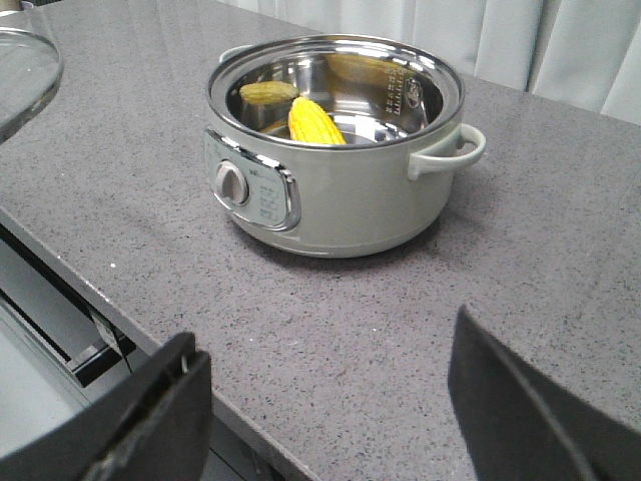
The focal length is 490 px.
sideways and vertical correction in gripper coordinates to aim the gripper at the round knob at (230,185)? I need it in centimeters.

7.9 cm to the left, 4.3 cm down

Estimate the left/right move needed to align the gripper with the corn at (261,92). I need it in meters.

0.065 m to the left

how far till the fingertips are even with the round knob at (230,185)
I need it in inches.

12.2 in

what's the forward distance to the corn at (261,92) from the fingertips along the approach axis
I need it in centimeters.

44.4 cm

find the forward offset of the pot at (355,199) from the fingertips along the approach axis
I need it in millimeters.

288 mm

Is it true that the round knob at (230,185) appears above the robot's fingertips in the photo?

Yes

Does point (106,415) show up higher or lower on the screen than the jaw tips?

Lower

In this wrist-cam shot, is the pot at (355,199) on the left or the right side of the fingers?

Right

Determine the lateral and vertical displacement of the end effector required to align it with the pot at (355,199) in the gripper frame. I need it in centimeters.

2.6 cm to the right, 4.8 cm down

